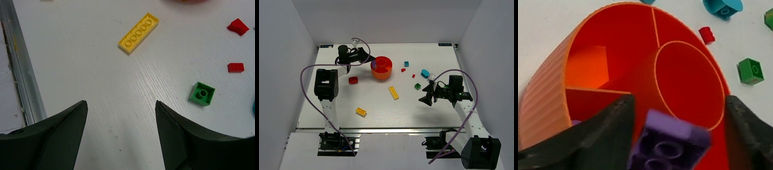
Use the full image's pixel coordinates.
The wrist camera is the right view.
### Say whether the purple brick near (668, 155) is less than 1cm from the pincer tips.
Nope.

